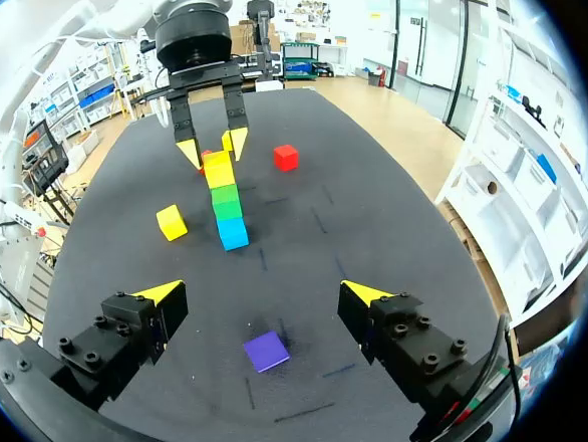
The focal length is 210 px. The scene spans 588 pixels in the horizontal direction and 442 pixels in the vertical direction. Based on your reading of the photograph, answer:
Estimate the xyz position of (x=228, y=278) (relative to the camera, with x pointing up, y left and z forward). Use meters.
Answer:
(-0.066, 0.072, 0.225)

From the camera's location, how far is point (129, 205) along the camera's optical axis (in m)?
0.285

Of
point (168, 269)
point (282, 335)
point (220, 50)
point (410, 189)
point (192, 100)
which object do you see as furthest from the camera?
point (192, 100)

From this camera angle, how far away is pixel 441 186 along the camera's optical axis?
1570mm

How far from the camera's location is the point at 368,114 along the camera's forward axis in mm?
2437

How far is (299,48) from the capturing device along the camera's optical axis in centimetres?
316.8

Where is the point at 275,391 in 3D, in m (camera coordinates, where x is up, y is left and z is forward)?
(-0.160, 0.012, 0.151)

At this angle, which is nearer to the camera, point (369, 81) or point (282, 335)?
point (282, 335)

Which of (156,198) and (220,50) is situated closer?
(220,50)

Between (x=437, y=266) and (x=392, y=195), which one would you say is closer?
(x=437, y=266)

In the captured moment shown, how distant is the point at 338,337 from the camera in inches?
7.43

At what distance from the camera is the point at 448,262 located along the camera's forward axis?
242mm

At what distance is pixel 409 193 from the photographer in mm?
328

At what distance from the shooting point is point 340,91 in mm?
3017

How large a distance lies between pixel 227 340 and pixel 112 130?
3.827 meters

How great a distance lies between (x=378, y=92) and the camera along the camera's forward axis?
320.8 centimetres

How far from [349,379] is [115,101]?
486.2 centimetres

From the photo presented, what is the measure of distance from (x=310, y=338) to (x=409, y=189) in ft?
0.958

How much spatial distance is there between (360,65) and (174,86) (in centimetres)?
560.3

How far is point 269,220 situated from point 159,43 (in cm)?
24.2

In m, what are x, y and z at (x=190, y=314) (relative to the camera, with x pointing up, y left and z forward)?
(-0.103, 0.108, 0.192)

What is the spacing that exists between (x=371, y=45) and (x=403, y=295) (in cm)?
566.7

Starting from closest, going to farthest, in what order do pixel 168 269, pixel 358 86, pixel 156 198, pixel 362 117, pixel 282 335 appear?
pixel 282 335 < pixel 168 269 < pixel 156 198 < pixel 362 117 < pixel 358 86
